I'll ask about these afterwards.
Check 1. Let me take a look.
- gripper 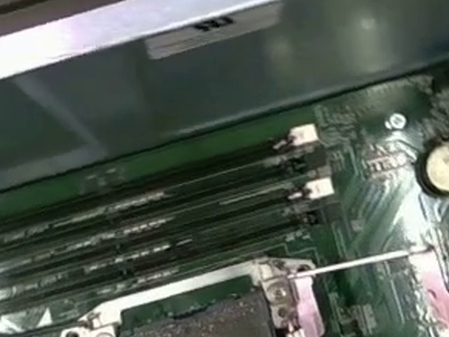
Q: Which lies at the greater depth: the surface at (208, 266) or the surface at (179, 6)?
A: The surface at (208, 266)
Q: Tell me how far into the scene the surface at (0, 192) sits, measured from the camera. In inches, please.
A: ~9.4 inches
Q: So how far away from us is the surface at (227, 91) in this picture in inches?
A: ~7.9 inches
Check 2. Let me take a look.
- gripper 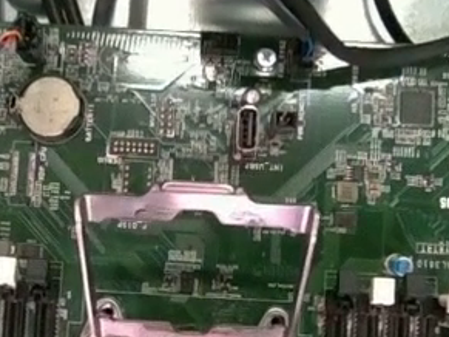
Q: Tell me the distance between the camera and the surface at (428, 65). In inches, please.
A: ~8.5 inches
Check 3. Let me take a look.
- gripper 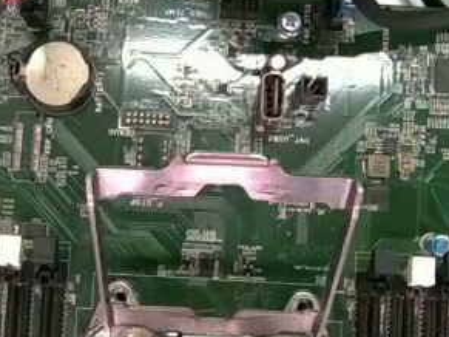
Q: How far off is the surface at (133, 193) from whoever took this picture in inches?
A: ~7.2 inches
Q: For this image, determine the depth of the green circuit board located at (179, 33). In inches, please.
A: ~7.7 inches
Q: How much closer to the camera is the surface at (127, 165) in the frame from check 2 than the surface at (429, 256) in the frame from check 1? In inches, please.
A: 1.5 inches
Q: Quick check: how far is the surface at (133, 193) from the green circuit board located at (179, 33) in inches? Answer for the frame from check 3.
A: ~2.1 inches
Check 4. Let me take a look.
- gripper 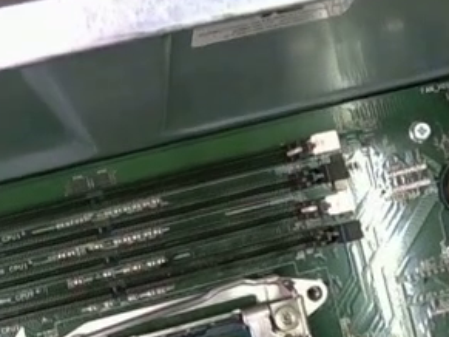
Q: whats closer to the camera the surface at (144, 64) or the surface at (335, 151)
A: The surface at (144, 64)
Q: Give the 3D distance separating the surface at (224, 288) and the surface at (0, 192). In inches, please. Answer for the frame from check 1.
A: ~3.8 inches
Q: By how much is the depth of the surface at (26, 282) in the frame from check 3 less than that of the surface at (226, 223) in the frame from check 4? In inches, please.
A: 1.4 inches
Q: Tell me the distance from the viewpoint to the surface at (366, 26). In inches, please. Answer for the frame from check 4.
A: ~5.3 inches
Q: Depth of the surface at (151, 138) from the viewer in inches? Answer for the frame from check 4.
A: ~7.7 inches
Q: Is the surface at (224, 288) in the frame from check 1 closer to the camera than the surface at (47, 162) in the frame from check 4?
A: No
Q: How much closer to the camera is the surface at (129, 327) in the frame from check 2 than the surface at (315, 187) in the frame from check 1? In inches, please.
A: 1.7 inches
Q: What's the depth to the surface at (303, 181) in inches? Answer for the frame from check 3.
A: ~7.4 inches
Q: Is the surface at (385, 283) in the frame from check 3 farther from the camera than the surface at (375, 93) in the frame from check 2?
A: No
